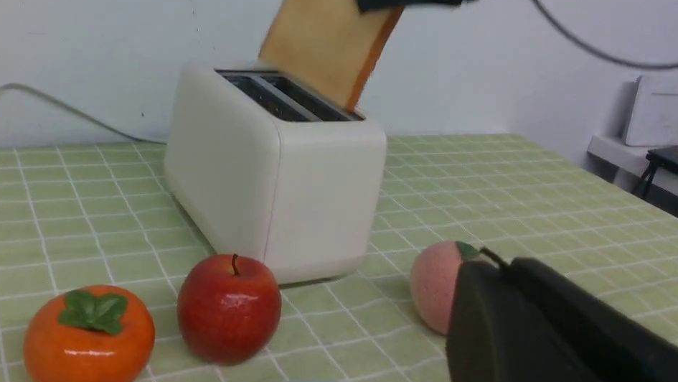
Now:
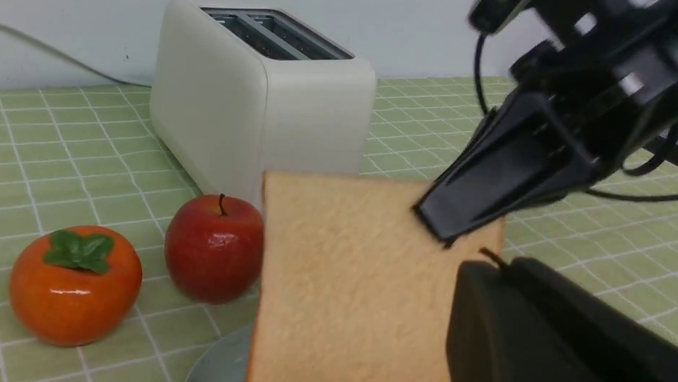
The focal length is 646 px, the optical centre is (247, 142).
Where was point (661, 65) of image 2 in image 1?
moved
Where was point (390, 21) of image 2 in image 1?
[400, 80]
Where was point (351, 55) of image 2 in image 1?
[362, 117]
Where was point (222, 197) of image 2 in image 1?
[235, 257]
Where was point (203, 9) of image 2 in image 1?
[217, 71]
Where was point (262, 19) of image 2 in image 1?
[274, 81]
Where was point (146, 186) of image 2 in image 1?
[159, 244]
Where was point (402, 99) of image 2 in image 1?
[413, 157]
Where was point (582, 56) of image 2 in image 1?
moved
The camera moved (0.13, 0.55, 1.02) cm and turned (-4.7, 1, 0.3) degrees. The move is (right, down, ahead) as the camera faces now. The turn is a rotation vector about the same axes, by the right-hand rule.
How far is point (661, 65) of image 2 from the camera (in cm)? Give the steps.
In image 1: it moved, so can't triangulate
Estimated depth ≈ 27.2 cm
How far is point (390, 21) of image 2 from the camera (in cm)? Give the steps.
In image 1: (400, 80)
Lens distortion: small
With the camera's turn undone = (400, 80) rotated by (4.7, -1, -0.3) degrees = (389, 26)
Parallax in y = 26 − 21 = 5 px, too small to triangulate
Estimated depth ≈ 100.3 cm
